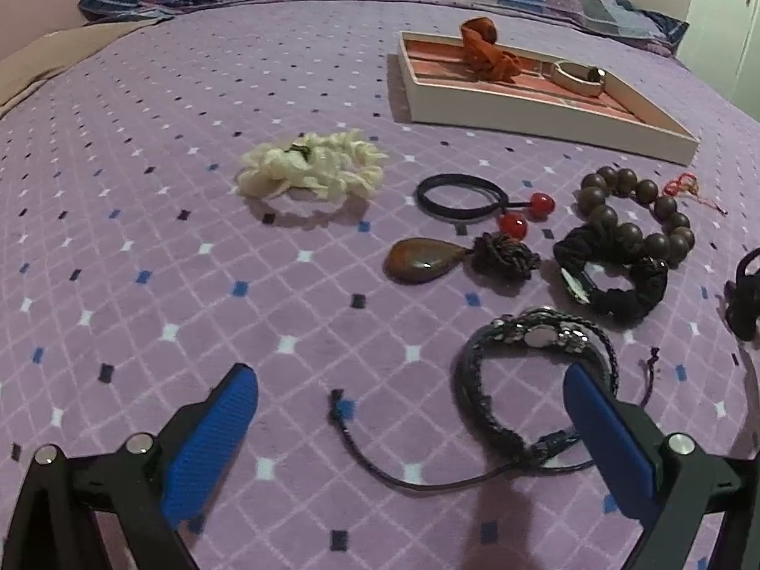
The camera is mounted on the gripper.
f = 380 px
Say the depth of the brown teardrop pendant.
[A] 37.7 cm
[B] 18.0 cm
[B]
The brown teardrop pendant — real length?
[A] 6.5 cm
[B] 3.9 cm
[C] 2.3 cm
[B]
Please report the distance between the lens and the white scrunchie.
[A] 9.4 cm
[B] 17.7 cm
[B]
